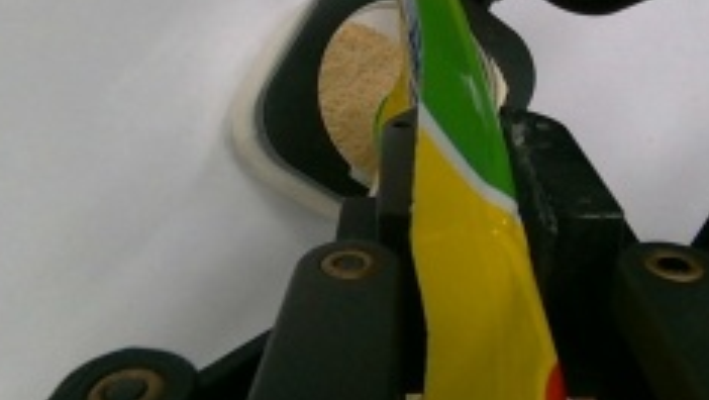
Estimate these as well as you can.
Please report the distance between the lens and pixel (140, 101).
Approximately 24.7 cm.
Pixel (171, 110) and pixel (707, 192): which one is nearer to the camera?
Pixel (171, 110).
Between pixel (619, 122) and pixel (359, 322), how far is it?
Approximately 28.7 cm.
In this photo, does pixel (619, 122) lie less than 43 cm from the point the shot was taken from? (Y/N)
Y.
